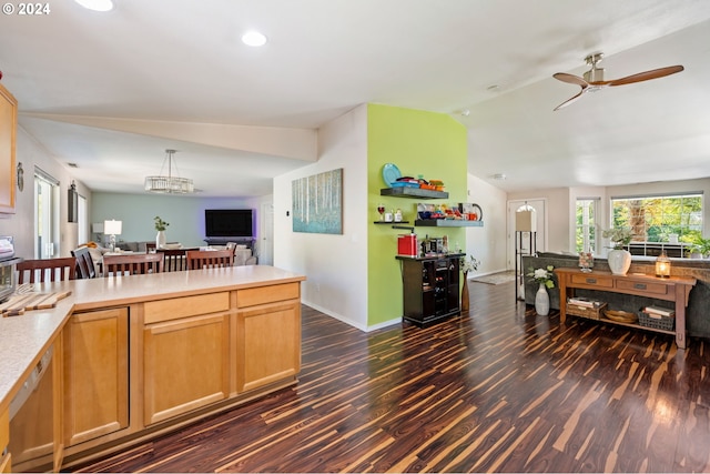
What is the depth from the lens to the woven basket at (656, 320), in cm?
349.9
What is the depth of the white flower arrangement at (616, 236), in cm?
385.7
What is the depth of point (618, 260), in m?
3.711
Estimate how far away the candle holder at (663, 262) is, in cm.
346.3
